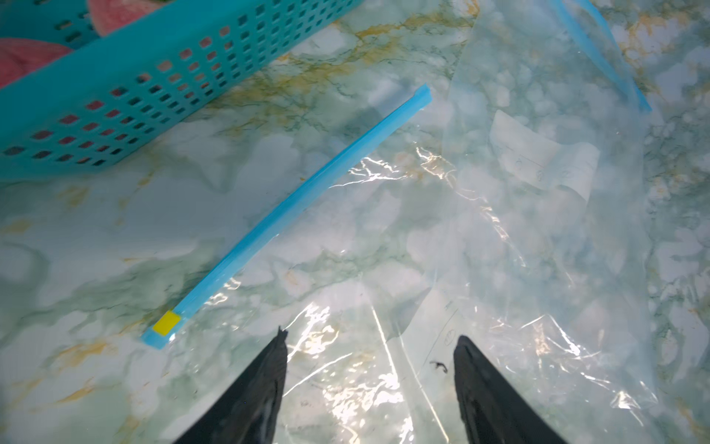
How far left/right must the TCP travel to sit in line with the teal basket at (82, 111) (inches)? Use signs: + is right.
-4.9
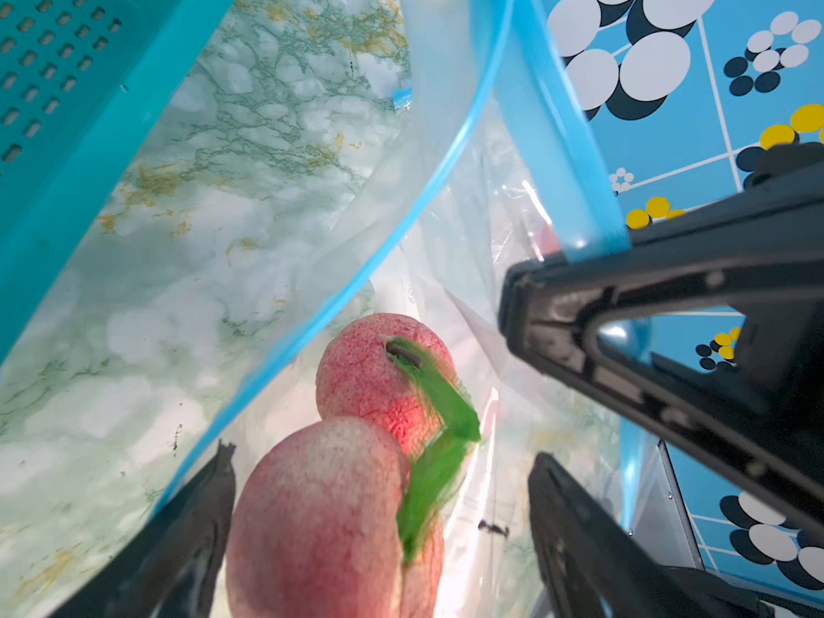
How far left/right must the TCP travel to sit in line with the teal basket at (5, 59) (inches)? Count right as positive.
-7.4
